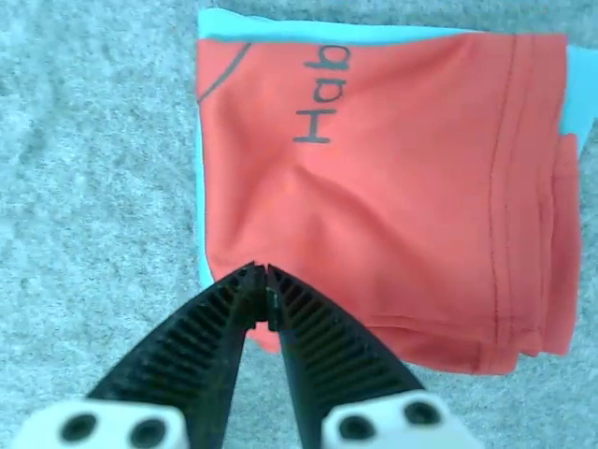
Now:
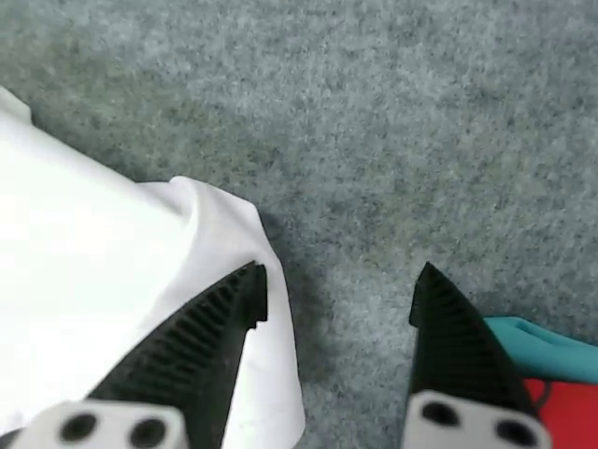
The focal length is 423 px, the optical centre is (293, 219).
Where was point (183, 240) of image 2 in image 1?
out of view
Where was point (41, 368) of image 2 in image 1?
out of view
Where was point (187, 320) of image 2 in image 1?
on the gripper
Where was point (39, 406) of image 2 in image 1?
out of view
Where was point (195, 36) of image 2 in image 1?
out of view
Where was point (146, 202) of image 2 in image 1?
out of view
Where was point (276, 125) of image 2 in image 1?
out of view
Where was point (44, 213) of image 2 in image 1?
out of view
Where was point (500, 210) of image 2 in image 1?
out of view
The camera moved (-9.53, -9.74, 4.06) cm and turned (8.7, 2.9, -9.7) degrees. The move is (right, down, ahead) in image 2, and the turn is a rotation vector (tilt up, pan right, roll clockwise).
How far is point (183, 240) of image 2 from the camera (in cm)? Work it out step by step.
Same point in image 1: out of view, so can't triangulate
Depth by eye ≈ 13.0 cm
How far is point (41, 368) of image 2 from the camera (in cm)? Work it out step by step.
Same point in image 1: out of view, so can't triangulate
Depth by eye ≈ 14.6 cm
